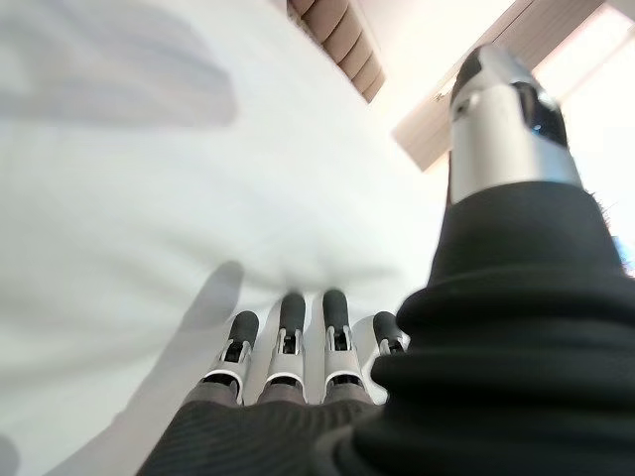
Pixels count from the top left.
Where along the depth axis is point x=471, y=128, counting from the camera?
7 cm
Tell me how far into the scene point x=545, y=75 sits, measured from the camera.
271 cm
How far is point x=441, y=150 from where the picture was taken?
292 cm
